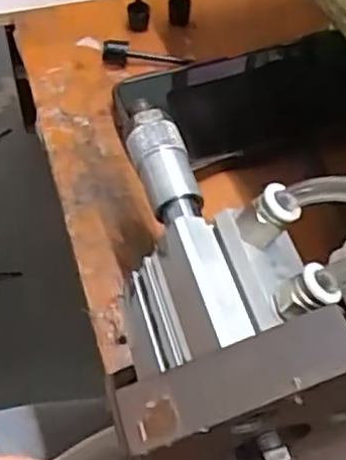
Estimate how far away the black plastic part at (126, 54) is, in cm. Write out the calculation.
Edges: (101, 49), (191, 63)
Real span: about 5.7 cm
Apparent span = sqrt((191 - 101)^2 + (63 - 49)^2) = 91 px
Focal length: about 660 px
Depth = focal length * real span / apparent span = 660 * 5.7 / 91 = 41.3 cm
